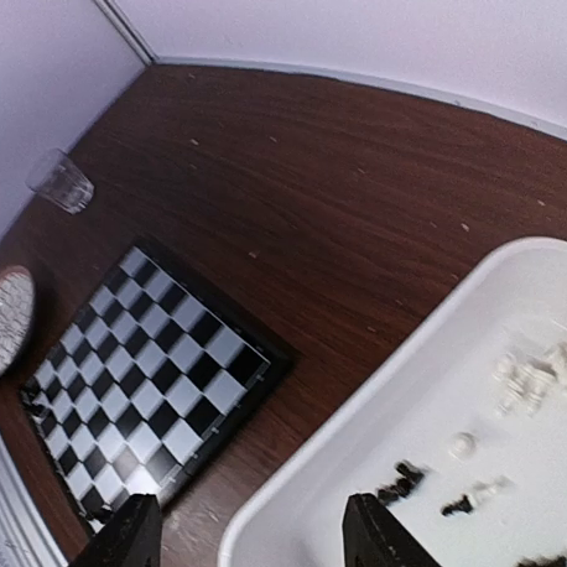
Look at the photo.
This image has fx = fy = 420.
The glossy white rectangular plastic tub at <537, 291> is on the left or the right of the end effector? Confirmed: right.
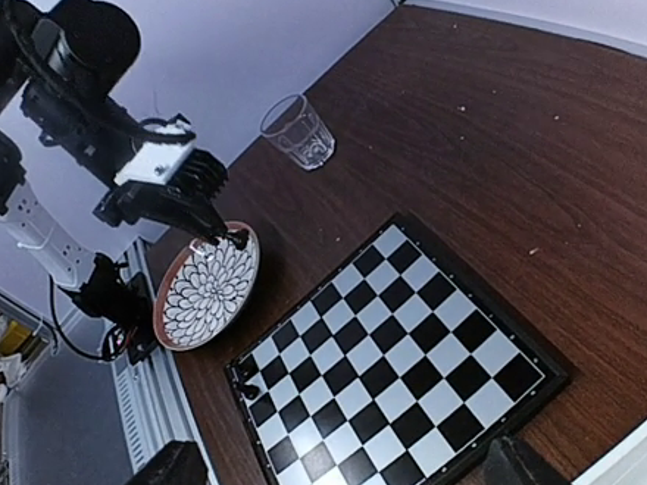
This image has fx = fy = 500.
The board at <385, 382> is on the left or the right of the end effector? Confirmed: right.
